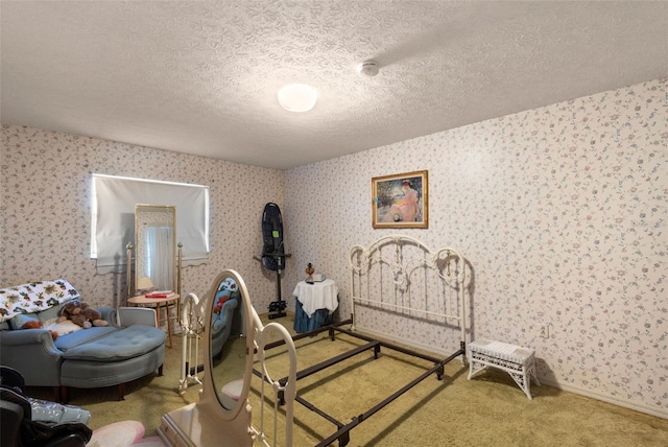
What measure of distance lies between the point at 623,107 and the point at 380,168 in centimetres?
229

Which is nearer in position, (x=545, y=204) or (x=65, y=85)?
(x=65, y=85)

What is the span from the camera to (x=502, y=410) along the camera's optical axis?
7.41 ft

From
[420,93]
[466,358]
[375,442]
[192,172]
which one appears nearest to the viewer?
[375,442]

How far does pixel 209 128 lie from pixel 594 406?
4.17m

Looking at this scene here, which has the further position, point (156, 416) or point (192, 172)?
point (192, 172)

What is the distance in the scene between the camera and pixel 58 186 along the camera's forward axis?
3197 mm

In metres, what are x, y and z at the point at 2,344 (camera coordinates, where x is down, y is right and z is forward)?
(0.93, -2.55, 2.31)

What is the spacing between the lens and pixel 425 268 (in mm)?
3465

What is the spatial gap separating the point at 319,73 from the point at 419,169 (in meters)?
1.88

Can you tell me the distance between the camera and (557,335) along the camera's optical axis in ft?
8.50

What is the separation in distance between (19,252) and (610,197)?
535 centimetres

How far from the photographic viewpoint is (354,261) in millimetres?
4172

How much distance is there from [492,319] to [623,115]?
79.1 inches

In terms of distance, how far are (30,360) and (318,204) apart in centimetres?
348

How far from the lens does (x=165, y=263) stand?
3818 mm

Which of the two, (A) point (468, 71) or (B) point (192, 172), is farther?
(B) point (192, 172)

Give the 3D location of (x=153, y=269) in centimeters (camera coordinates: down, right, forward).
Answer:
(58, -224, 372)

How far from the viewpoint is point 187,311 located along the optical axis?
260 centimetres

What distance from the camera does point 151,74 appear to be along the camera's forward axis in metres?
2.04

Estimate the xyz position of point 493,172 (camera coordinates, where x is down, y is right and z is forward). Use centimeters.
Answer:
(-50, 157, 296)

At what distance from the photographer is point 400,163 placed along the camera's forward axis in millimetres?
3707

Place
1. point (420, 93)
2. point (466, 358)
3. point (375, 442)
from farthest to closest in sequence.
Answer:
point (466, 358)
point (420, 93)
point (375, 442)
